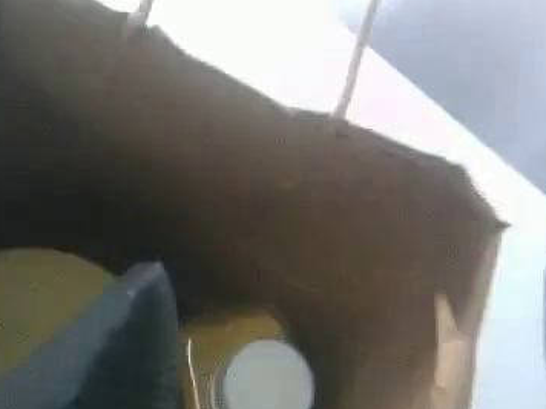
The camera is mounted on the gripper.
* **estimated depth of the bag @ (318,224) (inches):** 11.9
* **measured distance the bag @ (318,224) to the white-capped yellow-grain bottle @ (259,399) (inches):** 2.8
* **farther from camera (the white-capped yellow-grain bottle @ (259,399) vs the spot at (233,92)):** white-capped yellow-grain bottle @ (259,399)
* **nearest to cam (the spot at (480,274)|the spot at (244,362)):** spot at (480,274)
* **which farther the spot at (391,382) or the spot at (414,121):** spot at (414,121)
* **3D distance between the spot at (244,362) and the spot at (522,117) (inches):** 18.7
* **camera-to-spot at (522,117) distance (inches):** 27.4
